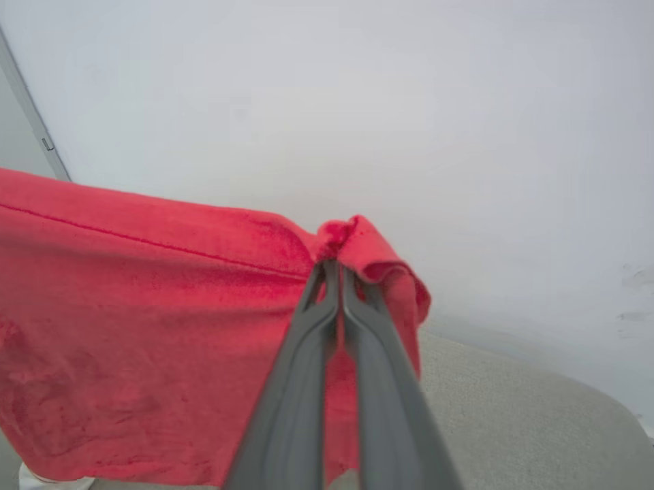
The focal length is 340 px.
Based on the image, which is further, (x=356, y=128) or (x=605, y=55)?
(x=356, y=128)

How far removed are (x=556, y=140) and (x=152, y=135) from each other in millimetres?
771

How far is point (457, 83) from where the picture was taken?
0.465m

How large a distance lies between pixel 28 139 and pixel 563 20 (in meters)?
1.204

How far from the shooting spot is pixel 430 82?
478 mm

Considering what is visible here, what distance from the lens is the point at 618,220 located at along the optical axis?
477 millimetres

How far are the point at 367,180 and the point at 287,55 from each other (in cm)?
24.4

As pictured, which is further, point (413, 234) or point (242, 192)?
point (242, 192)

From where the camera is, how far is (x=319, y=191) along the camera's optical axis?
65.3cm

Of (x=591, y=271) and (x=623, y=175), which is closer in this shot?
(x=623, y=175)

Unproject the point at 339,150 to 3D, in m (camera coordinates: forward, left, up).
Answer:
(0.589, -0.022, 0.168)

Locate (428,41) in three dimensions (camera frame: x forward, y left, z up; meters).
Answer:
(0.451, -0.141, 0.283)

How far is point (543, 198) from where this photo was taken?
0.503 m

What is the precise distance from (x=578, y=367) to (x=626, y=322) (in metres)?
0.142

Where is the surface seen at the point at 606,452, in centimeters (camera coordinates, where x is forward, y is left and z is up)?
(39.7, -35.5, -26.4)

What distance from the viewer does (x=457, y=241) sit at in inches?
23.60

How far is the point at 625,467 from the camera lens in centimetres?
38.4

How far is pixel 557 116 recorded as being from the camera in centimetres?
43.9

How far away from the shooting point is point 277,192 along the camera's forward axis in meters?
0.691

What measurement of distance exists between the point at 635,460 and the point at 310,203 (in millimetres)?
624

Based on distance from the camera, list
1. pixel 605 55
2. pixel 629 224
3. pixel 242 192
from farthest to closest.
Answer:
1. pixel 242 192
2. pixel 629 224
3. pixel 605 55

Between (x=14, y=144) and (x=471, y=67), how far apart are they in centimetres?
110.6

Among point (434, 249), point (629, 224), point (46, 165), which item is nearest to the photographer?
point (629, 224)
